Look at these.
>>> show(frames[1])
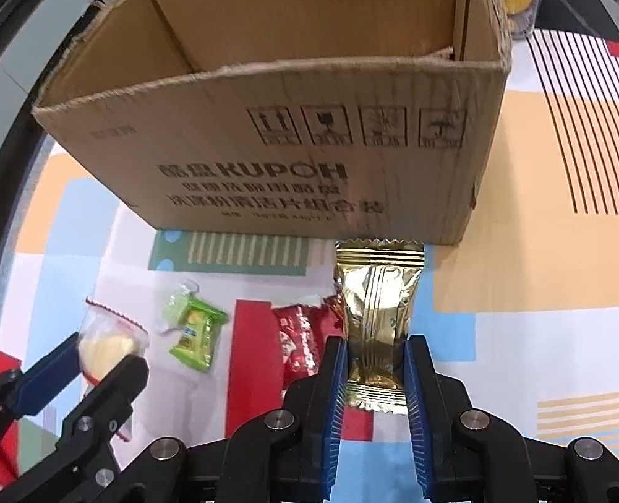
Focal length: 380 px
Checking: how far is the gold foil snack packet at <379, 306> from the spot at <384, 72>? 7 centimeters
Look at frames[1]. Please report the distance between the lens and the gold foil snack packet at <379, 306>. 11 centimeters
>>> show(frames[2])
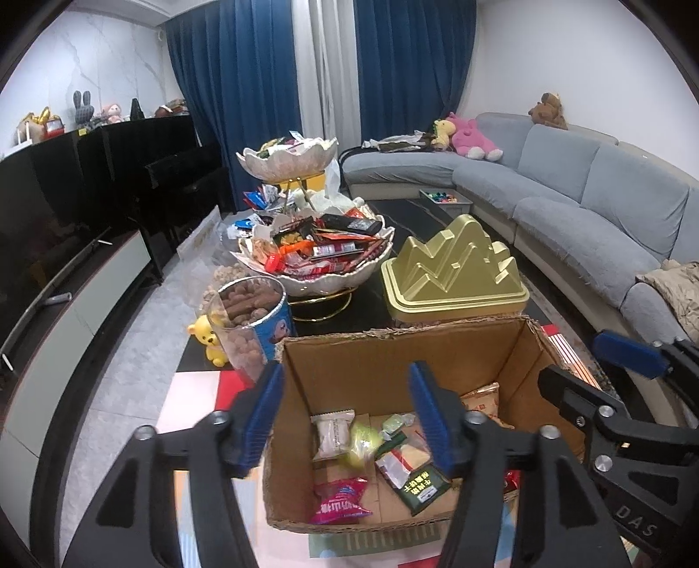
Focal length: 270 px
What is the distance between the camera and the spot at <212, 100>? 178 centimeters
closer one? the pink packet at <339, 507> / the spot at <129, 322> The pink packet at <339, 507>
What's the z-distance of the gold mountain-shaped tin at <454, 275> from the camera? 31 centimeters
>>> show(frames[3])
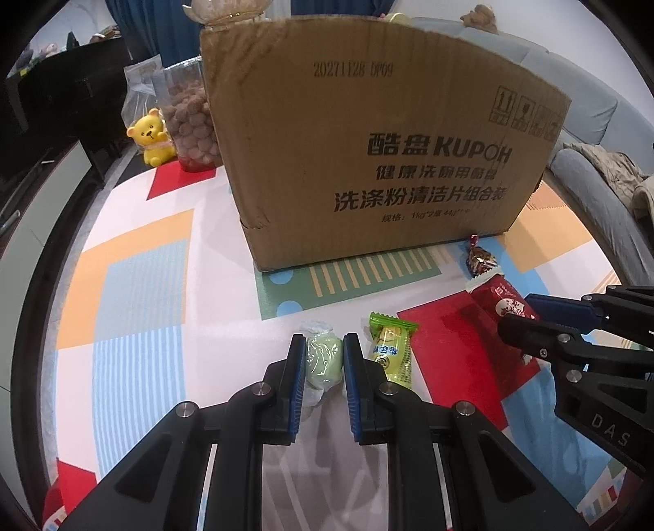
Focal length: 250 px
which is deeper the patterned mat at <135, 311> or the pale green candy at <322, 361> The patterned mat
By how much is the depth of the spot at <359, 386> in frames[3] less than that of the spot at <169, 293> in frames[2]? 126 centimeters
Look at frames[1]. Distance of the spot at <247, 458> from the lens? 7 centimeters
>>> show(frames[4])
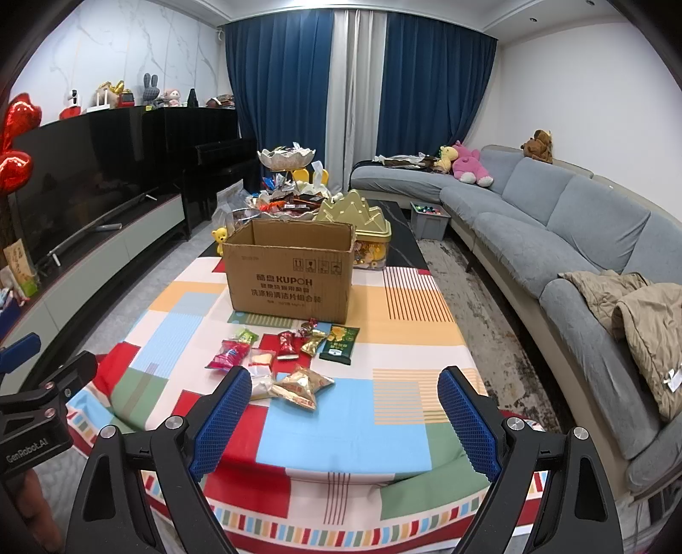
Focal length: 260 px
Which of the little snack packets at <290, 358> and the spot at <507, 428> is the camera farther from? The little snack packets at <290, 358>
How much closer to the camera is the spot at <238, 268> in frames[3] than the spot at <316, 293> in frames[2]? 21 centimeters
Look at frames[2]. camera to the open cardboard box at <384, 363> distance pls 25 centimeters
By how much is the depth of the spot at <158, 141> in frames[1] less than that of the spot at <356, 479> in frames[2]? 5 centimeters
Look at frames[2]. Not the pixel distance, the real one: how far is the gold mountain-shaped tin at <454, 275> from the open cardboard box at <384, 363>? 15 centimeters
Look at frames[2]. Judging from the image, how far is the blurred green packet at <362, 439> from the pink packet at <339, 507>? 9 centimeters
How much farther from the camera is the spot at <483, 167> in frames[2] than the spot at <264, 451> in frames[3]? 142 centimeters
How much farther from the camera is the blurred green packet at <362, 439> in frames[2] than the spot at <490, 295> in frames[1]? 4 centimeters
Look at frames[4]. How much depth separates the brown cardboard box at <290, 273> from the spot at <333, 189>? 234 centimeters
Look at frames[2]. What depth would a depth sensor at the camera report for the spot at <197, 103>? 177 centimeters
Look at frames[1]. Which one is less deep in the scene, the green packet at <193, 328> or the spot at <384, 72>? The spot at <384, 72>
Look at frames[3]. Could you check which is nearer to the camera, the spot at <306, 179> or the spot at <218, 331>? The spot at <306, 179>
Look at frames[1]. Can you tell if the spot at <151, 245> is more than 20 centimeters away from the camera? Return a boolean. True
